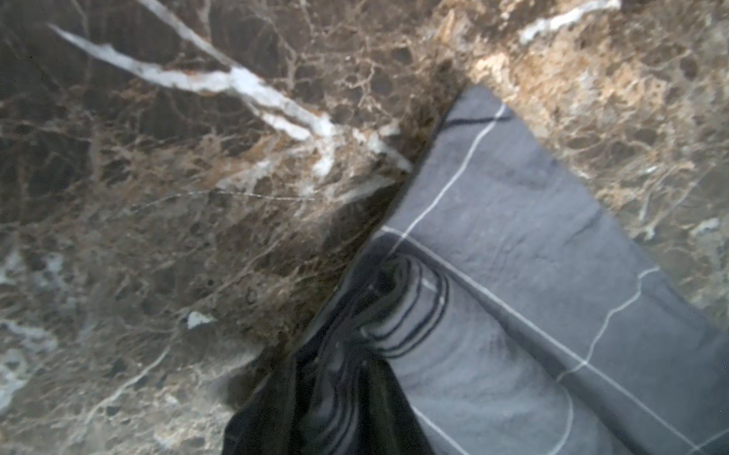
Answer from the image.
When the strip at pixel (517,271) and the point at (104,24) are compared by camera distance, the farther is the strip at pixel (517,271).
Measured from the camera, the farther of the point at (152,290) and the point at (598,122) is the point at (598,122).
